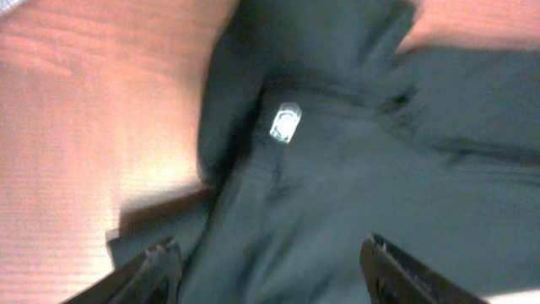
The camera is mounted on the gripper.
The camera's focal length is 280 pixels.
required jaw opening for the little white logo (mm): 20
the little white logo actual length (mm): 37
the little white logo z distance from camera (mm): 241
